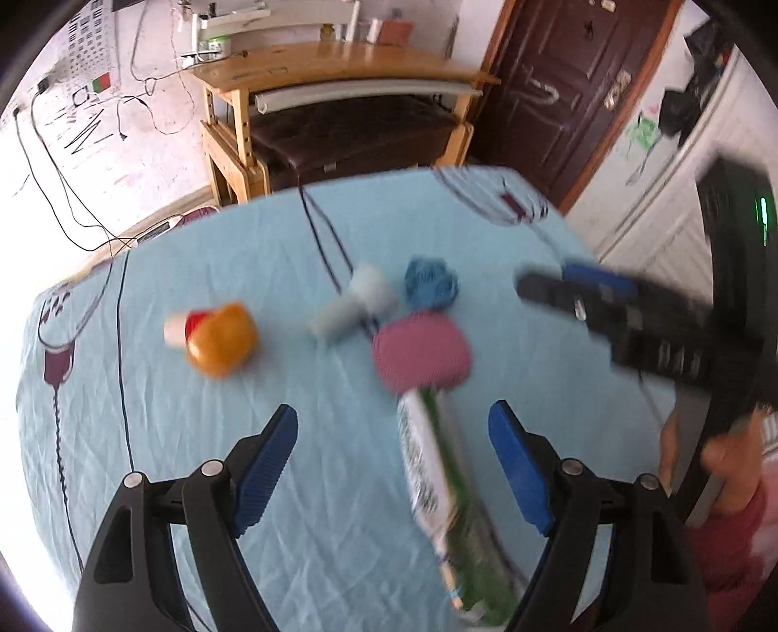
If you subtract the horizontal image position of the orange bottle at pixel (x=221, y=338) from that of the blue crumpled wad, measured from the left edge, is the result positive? Yes
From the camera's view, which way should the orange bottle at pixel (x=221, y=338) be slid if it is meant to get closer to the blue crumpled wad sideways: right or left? Right
